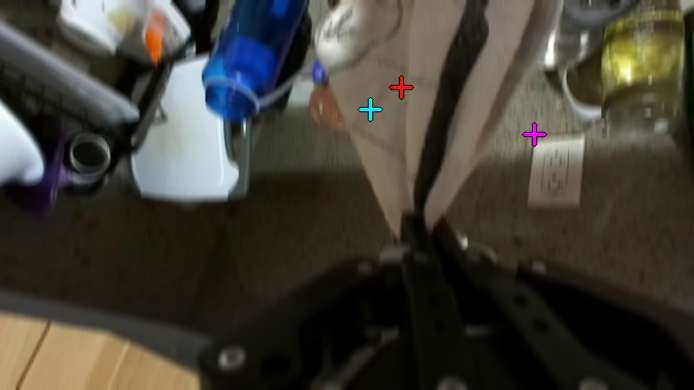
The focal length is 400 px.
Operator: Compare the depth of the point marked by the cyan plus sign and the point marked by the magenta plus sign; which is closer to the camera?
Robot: the point marked by the cyan plus sign
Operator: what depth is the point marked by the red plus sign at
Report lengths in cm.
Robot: 16.1 cm
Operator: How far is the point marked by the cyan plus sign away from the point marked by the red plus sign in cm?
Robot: 1.5 cm
